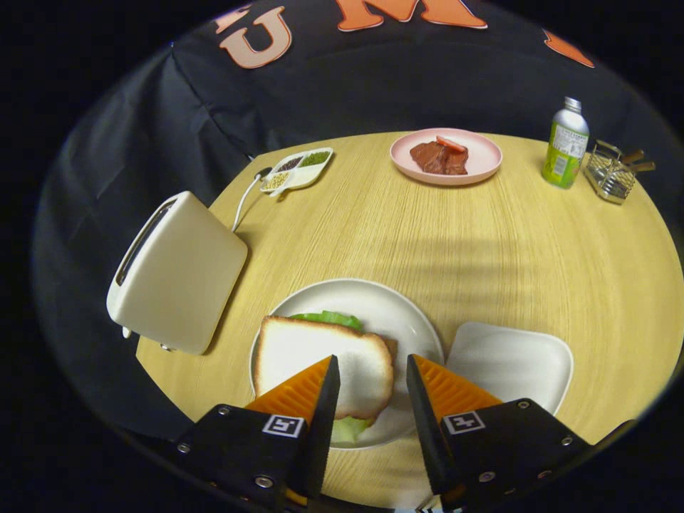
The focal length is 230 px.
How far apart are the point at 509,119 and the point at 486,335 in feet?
1.842

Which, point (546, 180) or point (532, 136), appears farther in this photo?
point (532, 136)

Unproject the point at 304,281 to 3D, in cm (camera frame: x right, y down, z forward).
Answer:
(-4.9, 3.7, 30.1)

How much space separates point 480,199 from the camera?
0.276 meters

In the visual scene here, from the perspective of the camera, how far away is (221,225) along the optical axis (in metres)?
0.315

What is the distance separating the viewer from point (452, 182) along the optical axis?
297 millimetres

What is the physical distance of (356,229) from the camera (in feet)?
1.058

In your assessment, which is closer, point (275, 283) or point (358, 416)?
point (358, 416)

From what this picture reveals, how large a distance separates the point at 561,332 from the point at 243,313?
0.392 meters

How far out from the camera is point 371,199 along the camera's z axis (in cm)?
35.0

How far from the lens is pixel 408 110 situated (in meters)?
0.485

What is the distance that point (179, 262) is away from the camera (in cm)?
24.4

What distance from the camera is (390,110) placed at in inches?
20.14

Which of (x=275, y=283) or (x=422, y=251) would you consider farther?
(x=275, y=283)

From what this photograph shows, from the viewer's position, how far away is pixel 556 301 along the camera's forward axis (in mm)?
159

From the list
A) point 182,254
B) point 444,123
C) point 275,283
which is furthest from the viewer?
point 444,123

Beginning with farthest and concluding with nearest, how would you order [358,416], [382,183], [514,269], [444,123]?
[444,123]
[382,183]
[514,269]
[358,416]

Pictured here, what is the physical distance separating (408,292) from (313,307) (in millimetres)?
107

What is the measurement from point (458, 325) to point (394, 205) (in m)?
0.210

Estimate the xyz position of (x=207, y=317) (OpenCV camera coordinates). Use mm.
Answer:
(-194, 95, 283)

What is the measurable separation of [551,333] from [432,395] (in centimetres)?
16.8

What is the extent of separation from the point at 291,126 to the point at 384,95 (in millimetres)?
391

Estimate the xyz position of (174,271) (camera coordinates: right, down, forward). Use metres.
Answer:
(-0.210, 0.017, 0.235)
